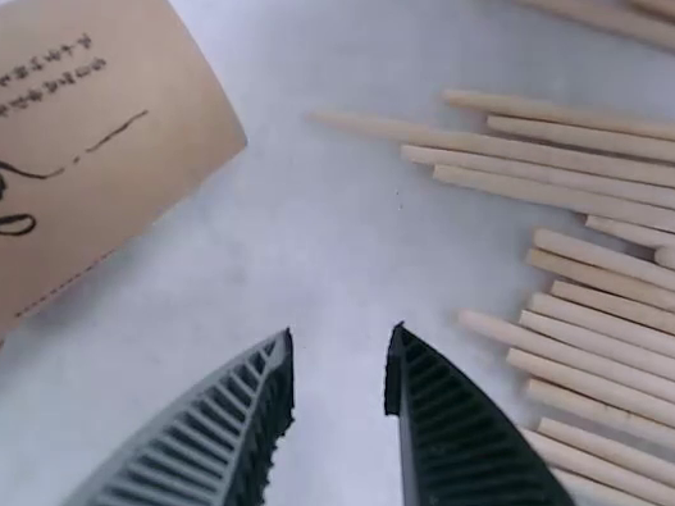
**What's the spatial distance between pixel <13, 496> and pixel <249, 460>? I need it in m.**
~0.112 meters

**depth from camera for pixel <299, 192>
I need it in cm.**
~16.5 centimeters

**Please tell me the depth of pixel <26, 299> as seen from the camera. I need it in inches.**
~4.9 inches

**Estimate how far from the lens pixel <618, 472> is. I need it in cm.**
~14.3 centimeters

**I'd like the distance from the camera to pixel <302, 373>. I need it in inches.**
~6.2 inches

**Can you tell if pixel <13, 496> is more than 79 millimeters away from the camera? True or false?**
True

